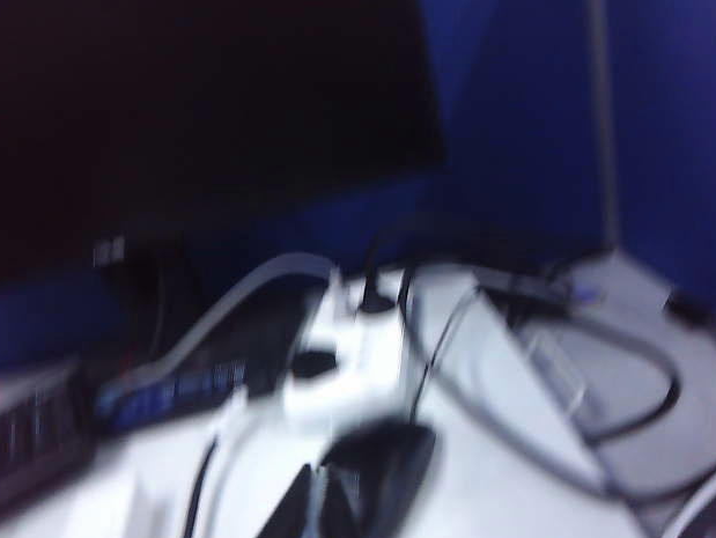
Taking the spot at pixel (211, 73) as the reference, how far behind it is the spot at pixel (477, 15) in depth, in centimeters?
11.1 centimeters.
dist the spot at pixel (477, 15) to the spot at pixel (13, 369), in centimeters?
68.3 centimeters.
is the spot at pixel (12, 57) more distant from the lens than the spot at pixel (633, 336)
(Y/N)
N.
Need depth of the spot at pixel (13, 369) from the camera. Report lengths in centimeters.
66.5 centimeters.
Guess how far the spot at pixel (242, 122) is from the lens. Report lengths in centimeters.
44.0 centimeters.
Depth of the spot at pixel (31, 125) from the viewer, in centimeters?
43.0 centimeters.
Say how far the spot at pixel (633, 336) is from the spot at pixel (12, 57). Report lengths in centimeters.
58.5 centimeters.
